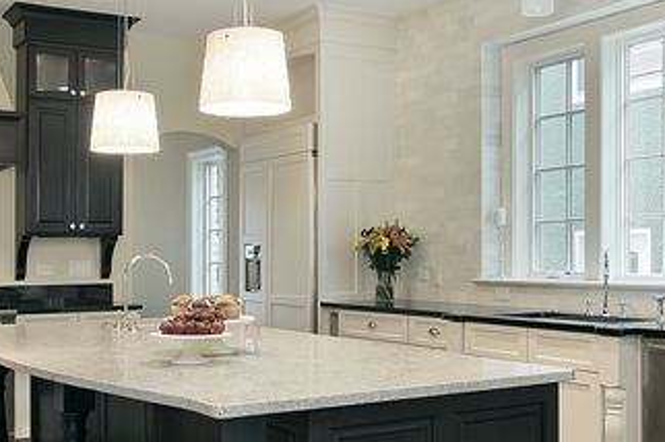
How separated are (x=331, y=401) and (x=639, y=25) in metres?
3.62

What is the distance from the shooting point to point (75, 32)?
6276 mm

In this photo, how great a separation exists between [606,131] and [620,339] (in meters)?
1.53

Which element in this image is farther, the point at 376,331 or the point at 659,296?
the point at 376,331

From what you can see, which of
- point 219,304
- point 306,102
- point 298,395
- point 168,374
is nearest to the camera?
point 298,395

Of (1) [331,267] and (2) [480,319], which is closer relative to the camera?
(2) [480,319]

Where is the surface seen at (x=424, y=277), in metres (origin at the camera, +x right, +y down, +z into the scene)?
(0.61, 0.39, 6.29)

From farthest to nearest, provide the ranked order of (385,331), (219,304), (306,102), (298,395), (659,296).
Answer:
(306,102), (385,331), (659,296), (219,304), (298,395)

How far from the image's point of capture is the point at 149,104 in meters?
3.76

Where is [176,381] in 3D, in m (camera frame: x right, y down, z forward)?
(-0.41, 0.43, 2.40)

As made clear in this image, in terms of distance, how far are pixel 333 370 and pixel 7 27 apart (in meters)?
4.75

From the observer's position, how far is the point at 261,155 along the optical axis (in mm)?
6942

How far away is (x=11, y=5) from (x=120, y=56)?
80 cm

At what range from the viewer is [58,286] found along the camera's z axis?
21.4ft

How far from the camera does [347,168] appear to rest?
6.39m

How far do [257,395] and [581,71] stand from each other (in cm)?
395

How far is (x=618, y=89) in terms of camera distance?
524 centimetres

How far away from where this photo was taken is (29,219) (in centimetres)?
606

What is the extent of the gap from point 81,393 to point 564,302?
3.11 metres

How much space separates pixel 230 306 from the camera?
3.09 metres

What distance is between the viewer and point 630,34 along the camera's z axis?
5.15m

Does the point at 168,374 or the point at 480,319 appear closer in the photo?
the point at 168,374

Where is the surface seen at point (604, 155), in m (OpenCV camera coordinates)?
(1.49, -0.35, 5.23)
